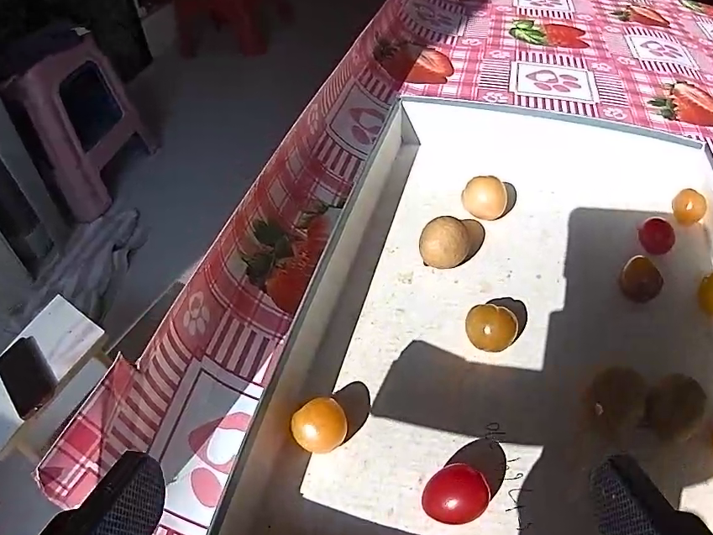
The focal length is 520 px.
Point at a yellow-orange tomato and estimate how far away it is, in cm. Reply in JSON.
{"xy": [317, 424], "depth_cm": 18.9}
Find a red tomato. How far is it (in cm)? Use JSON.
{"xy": [457, 493], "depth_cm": 16.6}
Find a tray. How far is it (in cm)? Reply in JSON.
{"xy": [336, 527], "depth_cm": 18.0}
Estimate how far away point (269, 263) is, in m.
0.250
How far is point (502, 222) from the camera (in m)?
0.278
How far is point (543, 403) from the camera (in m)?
0.205
